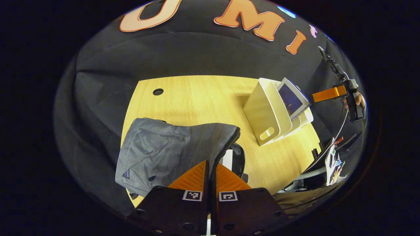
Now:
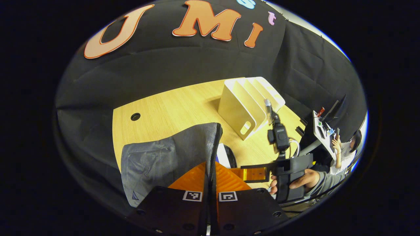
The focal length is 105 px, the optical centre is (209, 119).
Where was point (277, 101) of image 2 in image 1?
[307, 116]
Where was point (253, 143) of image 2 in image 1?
[268, 152]
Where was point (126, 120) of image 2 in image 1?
[147, 93]
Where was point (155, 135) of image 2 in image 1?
[171, 114]
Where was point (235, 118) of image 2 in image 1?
[259, 120]
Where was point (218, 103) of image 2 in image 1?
[245, 100]
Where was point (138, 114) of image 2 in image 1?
[161, 90]
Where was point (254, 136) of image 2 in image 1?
[272, 145]
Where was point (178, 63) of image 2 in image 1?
[216, 50]
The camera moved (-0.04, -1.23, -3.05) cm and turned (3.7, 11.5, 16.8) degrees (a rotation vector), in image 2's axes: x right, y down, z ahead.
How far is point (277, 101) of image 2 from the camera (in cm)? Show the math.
Match in image 1: (307, 116)
Lens distortion: too large to triangulate
Depth by eye ≈ 46.6 cm
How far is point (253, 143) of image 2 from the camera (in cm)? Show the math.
Match in image 1: (268, 152)
Lens distortion: too large to triangulate
Depth by eye ≈ 44.1 cm
